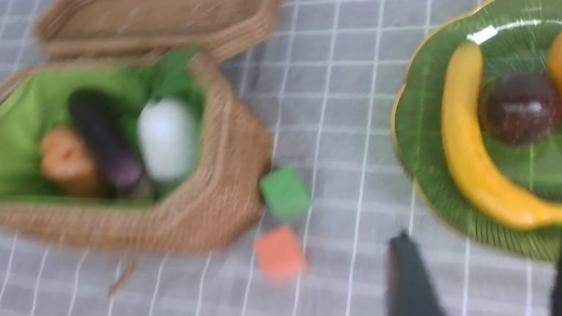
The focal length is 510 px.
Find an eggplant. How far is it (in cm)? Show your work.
Location: (94, 109)
Edge pixels: (84, 89), (129, 198)
Apparent size = √((129 − 84)² + (198 − 89)²) = 118 px
Physical size ≈ 11.6 cm
Distance = focal length × physical size ÷ apparent size = 510 × 11.6 ÷ 118 = 50.1 cm
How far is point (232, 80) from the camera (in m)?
0.596
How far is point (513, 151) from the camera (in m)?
0.468
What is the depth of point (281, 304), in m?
0.485
